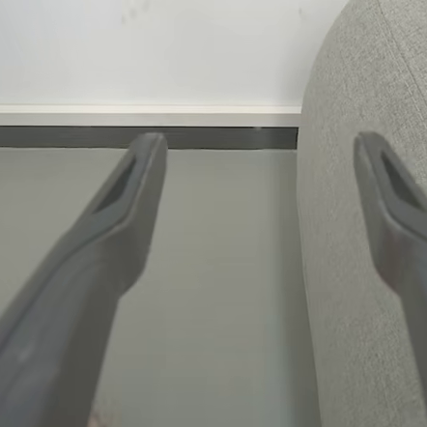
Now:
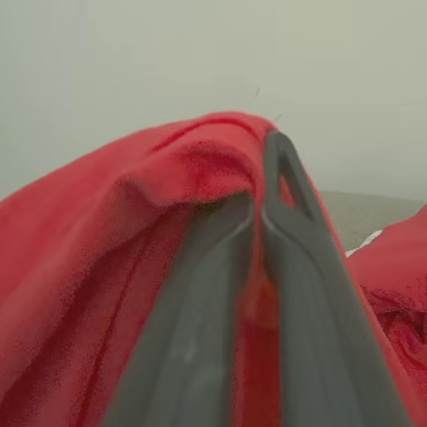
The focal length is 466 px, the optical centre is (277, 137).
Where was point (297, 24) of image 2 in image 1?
out of view
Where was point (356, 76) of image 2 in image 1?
out of view
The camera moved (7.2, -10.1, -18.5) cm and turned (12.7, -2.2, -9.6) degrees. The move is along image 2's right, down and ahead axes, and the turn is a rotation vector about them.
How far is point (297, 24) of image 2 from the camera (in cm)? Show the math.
Same point in image 1: out of view, so can't triangulate
Estimated depth ~ 58.5 cm
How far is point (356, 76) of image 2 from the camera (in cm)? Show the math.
Same point in image 1: out of view, so can't triangulate
Estimated depth ~ 60.7 cm
